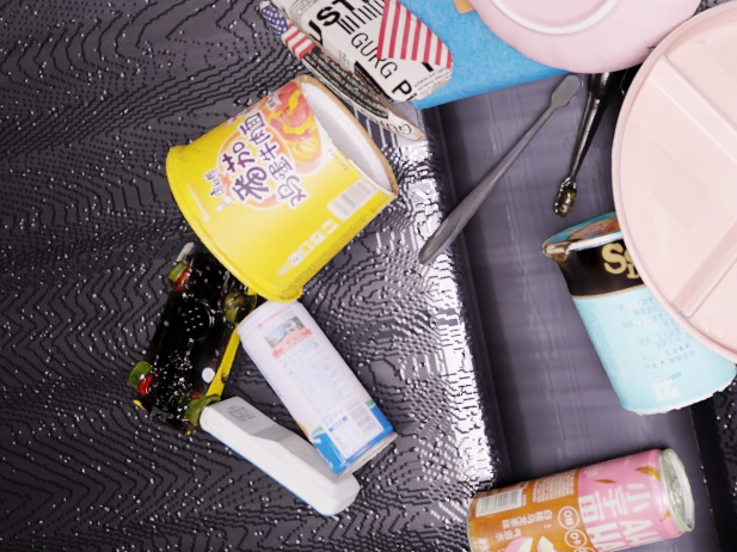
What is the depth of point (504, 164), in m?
0.77
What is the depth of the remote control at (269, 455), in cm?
81.7
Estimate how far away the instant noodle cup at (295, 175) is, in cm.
77.1
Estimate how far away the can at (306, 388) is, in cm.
80.5
